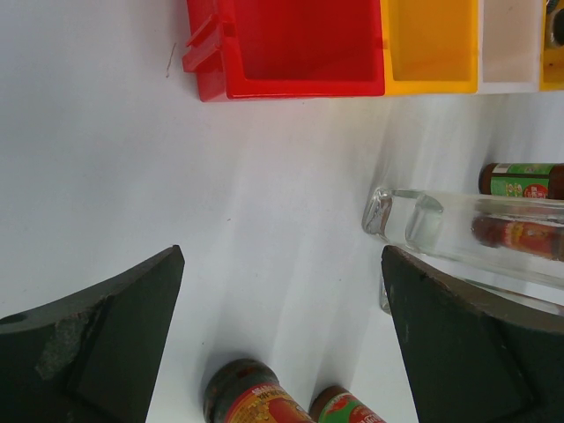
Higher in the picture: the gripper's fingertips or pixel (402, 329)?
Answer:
the gripper's fingertips
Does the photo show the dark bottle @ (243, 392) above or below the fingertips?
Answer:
below
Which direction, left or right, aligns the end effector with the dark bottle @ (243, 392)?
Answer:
left
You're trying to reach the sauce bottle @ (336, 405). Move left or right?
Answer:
right
